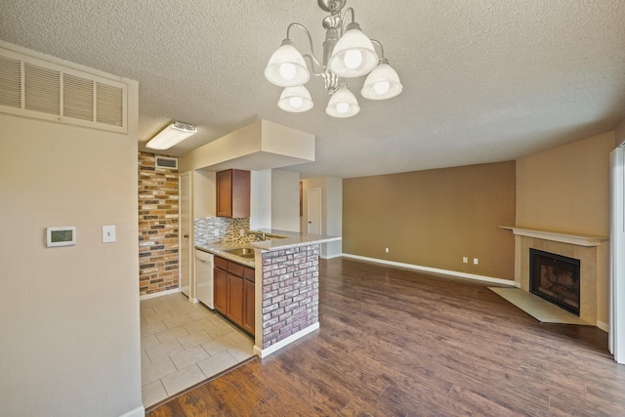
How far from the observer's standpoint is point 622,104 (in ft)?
7.20

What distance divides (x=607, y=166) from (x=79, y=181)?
533cm

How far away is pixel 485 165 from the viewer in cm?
498

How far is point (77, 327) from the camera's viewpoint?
5.18 ft

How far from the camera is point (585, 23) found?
1205 mm

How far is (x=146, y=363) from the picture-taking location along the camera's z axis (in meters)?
2.40

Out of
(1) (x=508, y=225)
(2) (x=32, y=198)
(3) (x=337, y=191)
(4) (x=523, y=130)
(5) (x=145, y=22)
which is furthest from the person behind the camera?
(3) (x=337, y=191)

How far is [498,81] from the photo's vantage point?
176 cm

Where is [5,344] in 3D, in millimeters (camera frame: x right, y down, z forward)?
(-1721, 760, 1383)

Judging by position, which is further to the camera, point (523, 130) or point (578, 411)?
point (523, 130)

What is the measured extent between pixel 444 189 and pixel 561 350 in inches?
136

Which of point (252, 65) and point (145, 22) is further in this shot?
point (252, 65)

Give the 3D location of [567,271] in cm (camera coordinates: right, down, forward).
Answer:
(378, 92, 365)

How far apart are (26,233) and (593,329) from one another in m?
5.53

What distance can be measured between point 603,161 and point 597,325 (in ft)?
6.77

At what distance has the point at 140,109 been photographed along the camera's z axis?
2246 mm

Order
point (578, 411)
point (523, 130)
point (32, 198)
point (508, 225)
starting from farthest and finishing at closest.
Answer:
1. point (508, 225)
2. point (523, 130)
3. point (578, 411)
4. point (32, 198)

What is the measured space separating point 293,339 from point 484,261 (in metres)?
4.32

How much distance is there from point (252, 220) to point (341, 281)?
2204mm

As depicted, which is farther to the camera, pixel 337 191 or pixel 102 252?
pixel 337 191

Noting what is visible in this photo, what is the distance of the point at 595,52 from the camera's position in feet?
4.70

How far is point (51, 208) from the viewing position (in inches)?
59.3

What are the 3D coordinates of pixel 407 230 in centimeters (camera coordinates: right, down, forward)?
(234, 55, 607)
